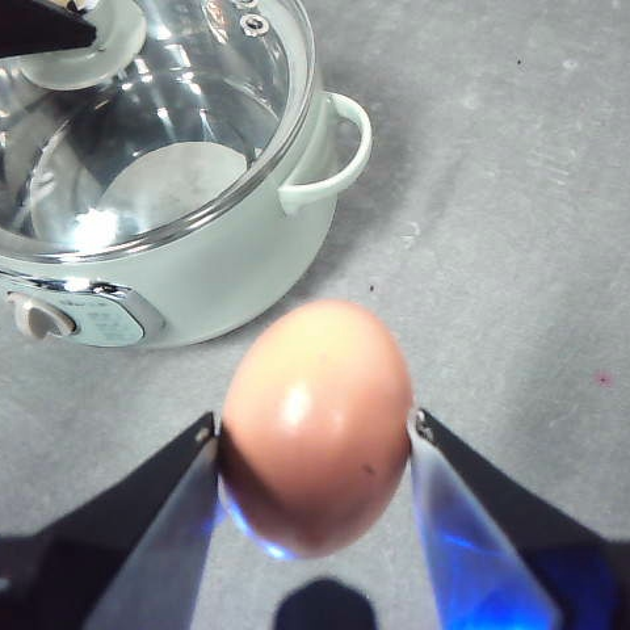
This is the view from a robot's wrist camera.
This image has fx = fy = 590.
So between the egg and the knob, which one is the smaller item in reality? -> the knob
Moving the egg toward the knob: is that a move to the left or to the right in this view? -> left
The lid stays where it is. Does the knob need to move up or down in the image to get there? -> up
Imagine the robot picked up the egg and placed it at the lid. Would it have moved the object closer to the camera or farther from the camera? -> farther
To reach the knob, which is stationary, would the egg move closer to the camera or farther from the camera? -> farther
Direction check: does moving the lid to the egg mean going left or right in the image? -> right
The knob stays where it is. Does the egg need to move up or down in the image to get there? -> up
